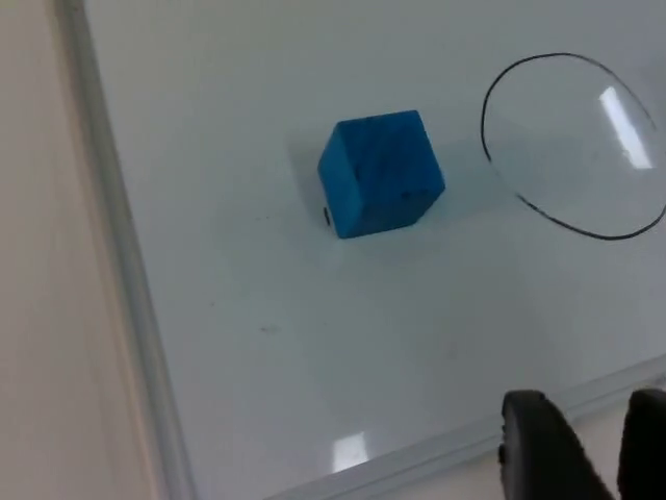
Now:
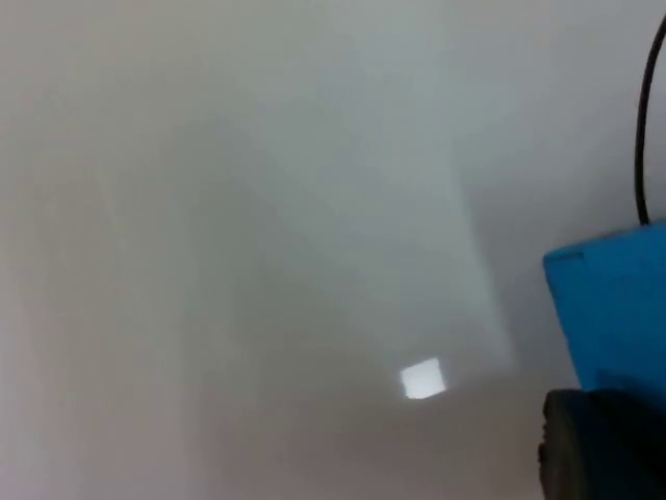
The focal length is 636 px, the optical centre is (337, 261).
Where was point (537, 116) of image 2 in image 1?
[450, 114]
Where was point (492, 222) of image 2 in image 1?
[436, 144]
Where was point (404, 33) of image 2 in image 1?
[406, 84]
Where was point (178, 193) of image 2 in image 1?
[334, 121]
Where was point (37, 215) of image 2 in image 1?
[292, 122]
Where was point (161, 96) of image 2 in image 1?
[329, 93]
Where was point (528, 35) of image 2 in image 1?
[447, 90]
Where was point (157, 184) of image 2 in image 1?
[328, 118]
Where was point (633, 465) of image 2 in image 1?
on the gripper
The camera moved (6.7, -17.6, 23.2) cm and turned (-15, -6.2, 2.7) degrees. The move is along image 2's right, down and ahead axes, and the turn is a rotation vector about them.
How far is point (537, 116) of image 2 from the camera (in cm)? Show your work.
Match in image 1: (450, 114)
Lens distortion: small
Corrected for the turn = (450, 114) rotated by (15, 6.2, -2.7) degrees = (527, -92)
Shift in y = -92 - 116 = -208 px
Pixels from centre = -92 - 261 = -353 px
Depth = (focal length * move down - pixels from centre * move ahead) / shift = (636 * (-17.6) - (-353) * 23.2) / (-208) = (-11193.6 - (-8189.6)) / (-208) = -3004 / (-208) = 14.4 cm
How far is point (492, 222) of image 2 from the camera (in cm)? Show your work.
Match in image 1: (436, 144)
Lens distortion: small
Corrected for the turn = (436, 144) rotated by (15, 6.2, -2.7) degrees = (510, -54)
Shift in y = -54 - 222 = -276 px
Pixels from centre = -54 - 261 = -315 px
Depth = (focal length * move down - pixels from centre * move ahead) / shift = (636 * (-17.6) - (-315) * 23.2) / (-276) = (-11193.6 - (-7308)) / (-276) = -3885.6 / (-276) = 14.1 cm
